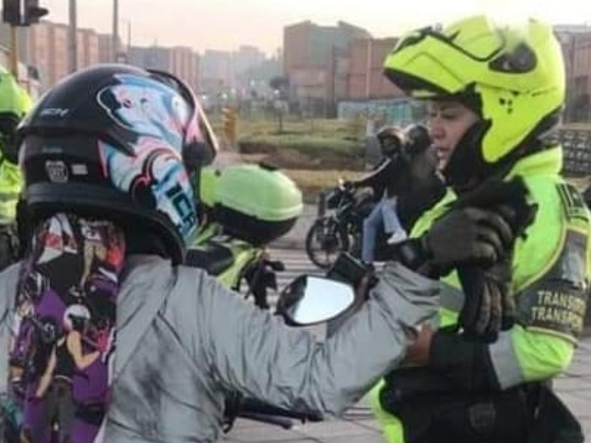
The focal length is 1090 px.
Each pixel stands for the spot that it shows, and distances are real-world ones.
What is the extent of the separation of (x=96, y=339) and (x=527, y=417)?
1.16 metres

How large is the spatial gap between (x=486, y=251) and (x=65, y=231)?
0.71 meters

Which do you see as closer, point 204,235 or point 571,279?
point 571,279

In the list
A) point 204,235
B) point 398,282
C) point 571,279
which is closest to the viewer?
point 398,282

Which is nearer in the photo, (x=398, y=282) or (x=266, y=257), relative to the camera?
(x=398, y=282)

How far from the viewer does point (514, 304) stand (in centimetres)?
229

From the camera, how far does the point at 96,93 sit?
1848mm

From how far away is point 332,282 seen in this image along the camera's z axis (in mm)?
1849

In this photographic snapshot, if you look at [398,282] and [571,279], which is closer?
[398,282]

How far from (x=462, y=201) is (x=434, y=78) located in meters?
0.31

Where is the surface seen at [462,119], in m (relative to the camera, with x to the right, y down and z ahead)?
(0.38, -0.23, 2.49)

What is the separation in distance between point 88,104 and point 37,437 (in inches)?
21.9

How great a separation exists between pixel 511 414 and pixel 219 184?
251 centimetres

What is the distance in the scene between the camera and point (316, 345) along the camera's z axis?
1725 mm

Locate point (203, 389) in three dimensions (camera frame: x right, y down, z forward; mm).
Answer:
(-154, 280, 1815)

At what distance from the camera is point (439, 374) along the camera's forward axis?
2.39 metres

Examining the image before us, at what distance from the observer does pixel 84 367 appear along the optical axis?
1.73 m

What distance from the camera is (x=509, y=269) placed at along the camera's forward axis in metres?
2.32

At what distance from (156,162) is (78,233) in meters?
0.18

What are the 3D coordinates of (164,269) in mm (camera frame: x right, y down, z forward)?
(-222, 81, 1848)

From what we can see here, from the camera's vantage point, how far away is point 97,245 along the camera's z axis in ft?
5.91

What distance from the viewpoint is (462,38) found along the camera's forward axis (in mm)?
2430

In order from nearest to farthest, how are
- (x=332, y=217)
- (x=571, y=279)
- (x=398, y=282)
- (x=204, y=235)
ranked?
1. (x=398, y=282)
2. (x=571, y=279)
3. (x=204, y=235)
4. (x=332, y=217)
